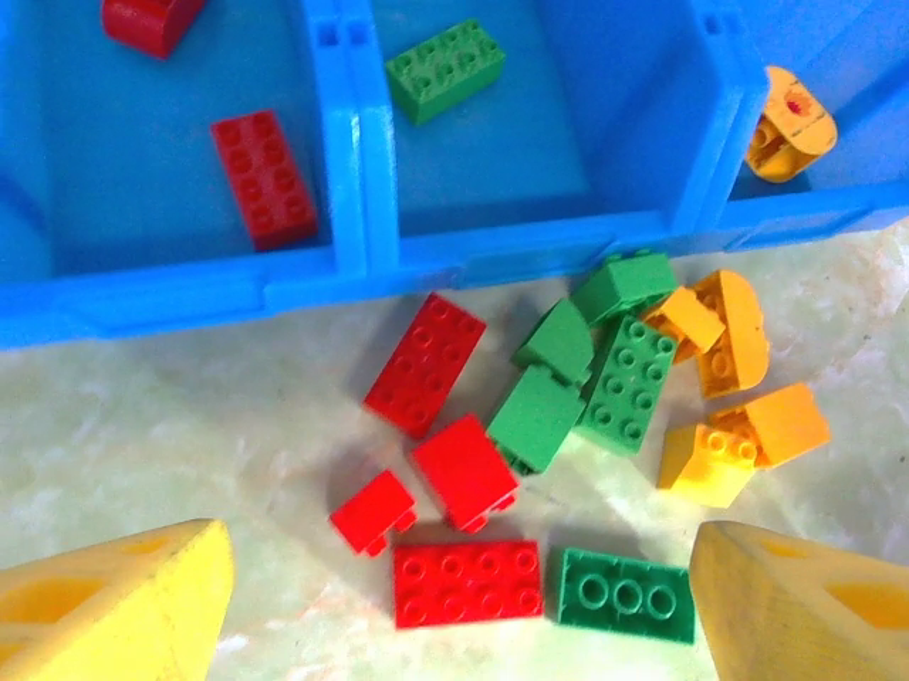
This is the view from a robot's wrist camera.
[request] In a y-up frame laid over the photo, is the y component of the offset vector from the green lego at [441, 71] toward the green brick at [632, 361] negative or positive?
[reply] Negative.
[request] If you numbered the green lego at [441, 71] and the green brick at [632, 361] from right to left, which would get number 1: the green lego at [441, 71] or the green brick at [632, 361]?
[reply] The green brick.
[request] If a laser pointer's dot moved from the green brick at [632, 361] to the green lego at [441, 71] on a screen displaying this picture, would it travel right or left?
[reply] Left.
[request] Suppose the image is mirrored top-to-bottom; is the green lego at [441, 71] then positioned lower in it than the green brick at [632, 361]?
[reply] Yes.
